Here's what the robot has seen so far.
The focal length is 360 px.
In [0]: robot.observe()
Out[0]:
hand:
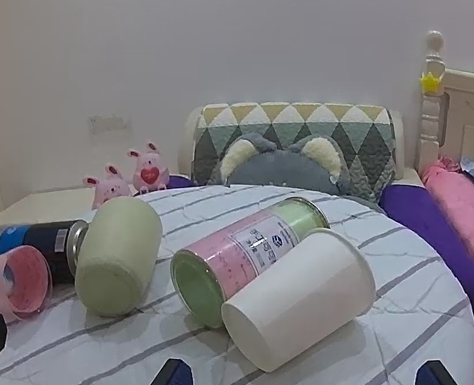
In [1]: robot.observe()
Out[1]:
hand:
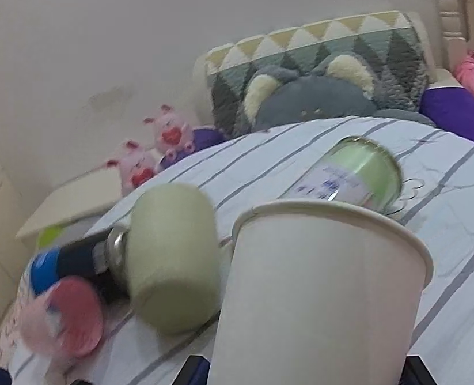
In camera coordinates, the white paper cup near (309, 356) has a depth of 7.9 cm.
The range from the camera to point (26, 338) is 24.9 cm.
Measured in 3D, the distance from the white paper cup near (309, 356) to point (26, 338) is 27.4 cm.
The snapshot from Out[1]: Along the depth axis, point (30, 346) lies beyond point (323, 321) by 16.7 cm.
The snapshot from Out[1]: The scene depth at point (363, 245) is 9.0 cm.
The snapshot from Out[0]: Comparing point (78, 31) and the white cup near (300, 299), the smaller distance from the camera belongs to the white cup near (300, 299).
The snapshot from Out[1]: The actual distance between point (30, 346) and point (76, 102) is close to 141.7 cm.
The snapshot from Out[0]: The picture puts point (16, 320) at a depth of 28.6 cm.
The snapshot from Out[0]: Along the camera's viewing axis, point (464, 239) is 68.1 cm out.
